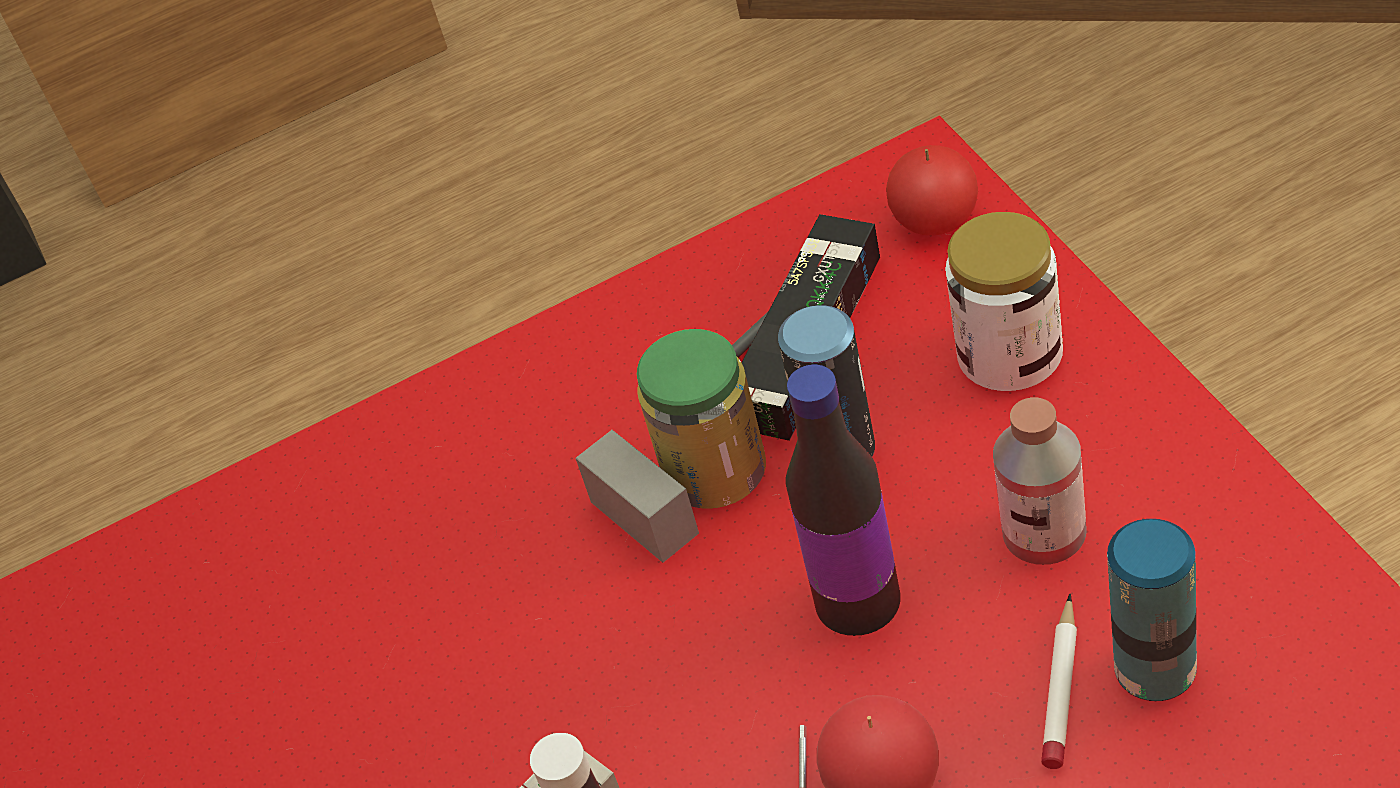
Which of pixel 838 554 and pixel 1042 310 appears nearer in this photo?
pixel 838 554

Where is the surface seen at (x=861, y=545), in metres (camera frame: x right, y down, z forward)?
(0.105, 0.099, 1.397)

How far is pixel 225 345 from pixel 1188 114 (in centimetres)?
121.5

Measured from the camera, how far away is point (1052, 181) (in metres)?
2.576

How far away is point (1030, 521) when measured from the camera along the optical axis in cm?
144.5

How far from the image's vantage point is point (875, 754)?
1326 millimetres

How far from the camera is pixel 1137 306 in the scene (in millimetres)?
2422

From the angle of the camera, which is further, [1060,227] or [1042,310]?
[1060,227]

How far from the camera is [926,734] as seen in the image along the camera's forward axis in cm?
134.3

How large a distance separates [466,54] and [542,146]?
241 mm

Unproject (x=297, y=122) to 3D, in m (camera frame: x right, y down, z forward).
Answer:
(-0.547, -0.369, 2.909)

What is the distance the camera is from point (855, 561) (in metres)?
1.406

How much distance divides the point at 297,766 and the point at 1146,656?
58.2 centimetres

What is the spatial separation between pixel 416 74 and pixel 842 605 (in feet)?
5.473

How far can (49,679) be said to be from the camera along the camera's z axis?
1571mm

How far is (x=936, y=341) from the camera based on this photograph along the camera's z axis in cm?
163.2

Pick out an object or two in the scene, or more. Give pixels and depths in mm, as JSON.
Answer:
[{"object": "marker", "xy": [1059, 689], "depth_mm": 1396}]

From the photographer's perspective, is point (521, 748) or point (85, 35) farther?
point (85, 35)
